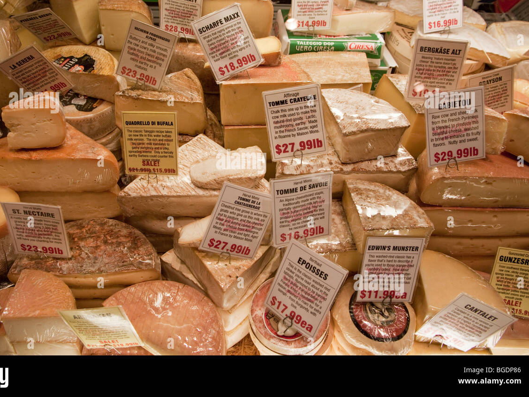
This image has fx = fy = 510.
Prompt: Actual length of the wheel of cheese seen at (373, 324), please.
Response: 12.0 cm

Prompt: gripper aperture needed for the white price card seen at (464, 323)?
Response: 7.2 cm

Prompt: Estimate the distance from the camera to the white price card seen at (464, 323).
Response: 65.7 cm

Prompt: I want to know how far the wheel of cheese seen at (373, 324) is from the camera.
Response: 69.6 cm

